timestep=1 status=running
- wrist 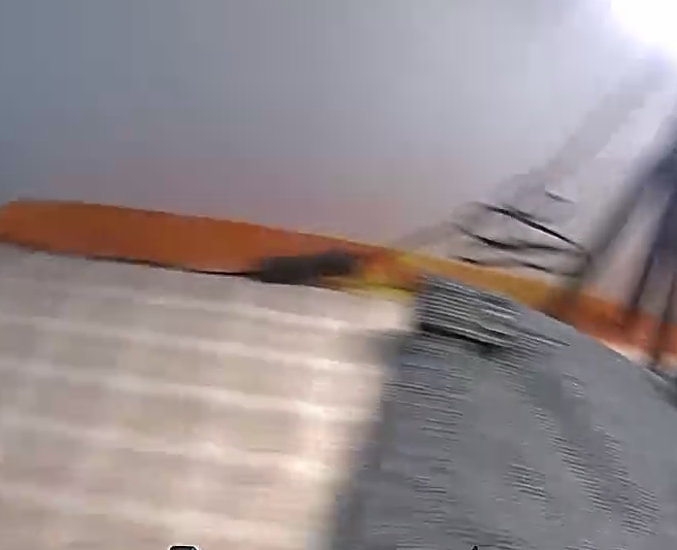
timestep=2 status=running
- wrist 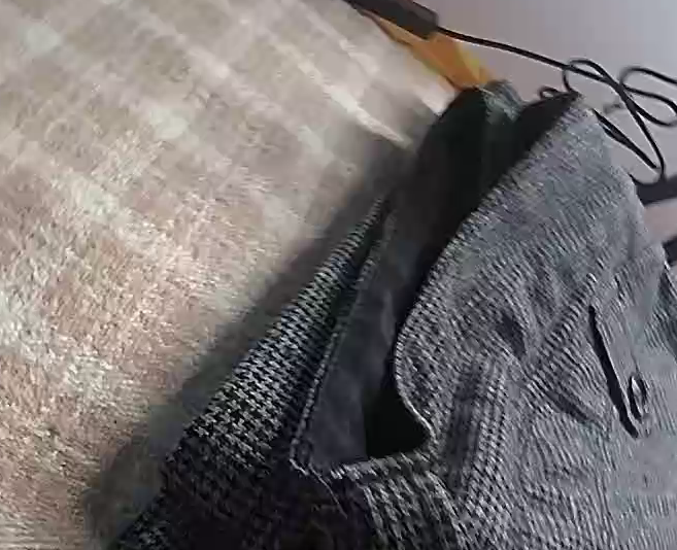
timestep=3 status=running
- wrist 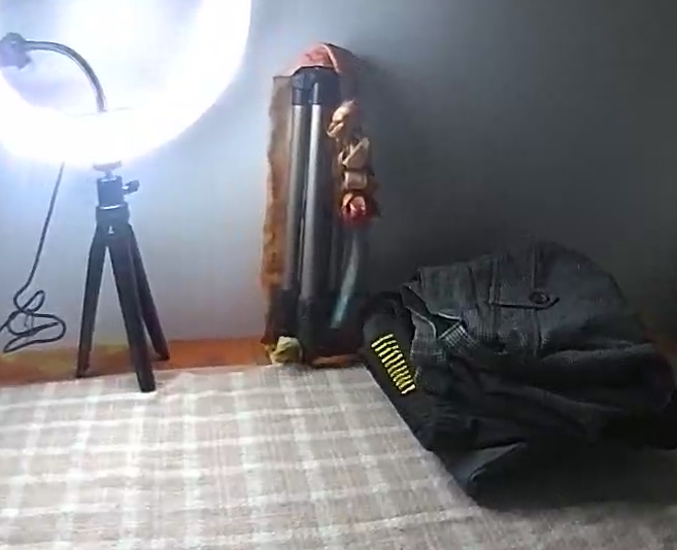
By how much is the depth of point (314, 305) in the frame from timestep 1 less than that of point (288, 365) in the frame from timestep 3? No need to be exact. 26 centimetres
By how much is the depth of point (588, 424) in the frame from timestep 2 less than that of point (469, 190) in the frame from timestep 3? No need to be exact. 53 centimetres
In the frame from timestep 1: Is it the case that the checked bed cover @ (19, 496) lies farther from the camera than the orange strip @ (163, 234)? No
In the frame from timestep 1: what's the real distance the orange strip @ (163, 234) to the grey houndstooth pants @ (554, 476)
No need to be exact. Approx. 29 centimetres
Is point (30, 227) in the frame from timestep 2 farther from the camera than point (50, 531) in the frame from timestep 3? No
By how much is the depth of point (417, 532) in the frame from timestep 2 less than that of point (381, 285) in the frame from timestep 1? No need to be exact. 31 centimetres
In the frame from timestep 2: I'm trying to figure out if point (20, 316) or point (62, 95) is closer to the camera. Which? Point (20, 316)
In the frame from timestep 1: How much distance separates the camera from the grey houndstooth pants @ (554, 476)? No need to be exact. Approx. 26 centimetres
